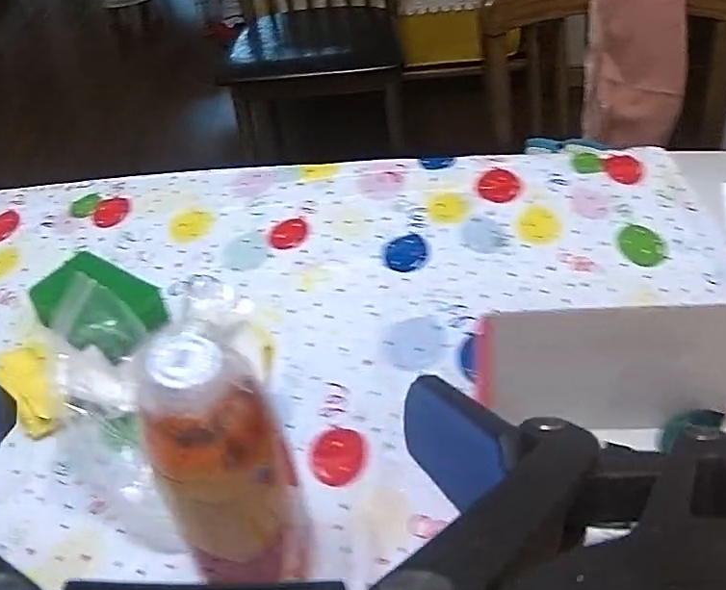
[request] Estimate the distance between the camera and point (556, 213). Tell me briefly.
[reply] Somewhere near 609 millimetres.
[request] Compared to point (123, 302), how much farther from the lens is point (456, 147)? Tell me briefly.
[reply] It's 1390 millimetres deeper.
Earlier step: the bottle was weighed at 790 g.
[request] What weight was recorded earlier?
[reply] 790 g
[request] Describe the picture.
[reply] A gripper reaches over a table with a colorful balloon-print cloth, holding a blurry bottle, clear plastic, green and yellow items and a pale box-like object, with chairs behind.
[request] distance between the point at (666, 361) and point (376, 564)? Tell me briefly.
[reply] Estimated: 204 millimetres.
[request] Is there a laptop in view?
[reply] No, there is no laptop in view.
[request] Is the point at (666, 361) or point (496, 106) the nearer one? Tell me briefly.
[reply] The point at (666, 361), it seems.
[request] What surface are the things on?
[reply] A table with a balloon-print tablecloth
